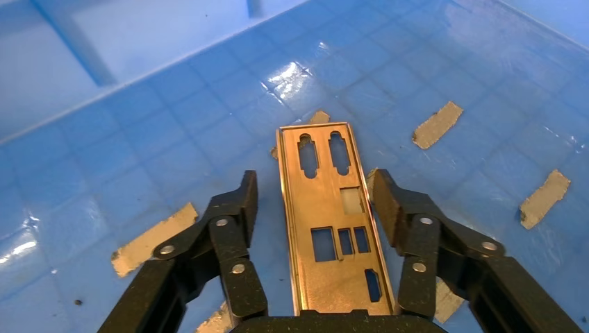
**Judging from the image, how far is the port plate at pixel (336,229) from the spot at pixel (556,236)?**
Just about 11.5 cm.

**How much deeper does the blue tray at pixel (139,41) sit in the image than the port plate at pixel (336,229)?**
About 5.2 cm further away.

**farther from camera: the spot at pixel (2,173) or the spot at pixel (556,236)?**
Looks like the spot at pixel (2,173).

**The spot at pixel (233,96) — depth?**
The spot at pixel (233,96) sits about 21.0 cm away.

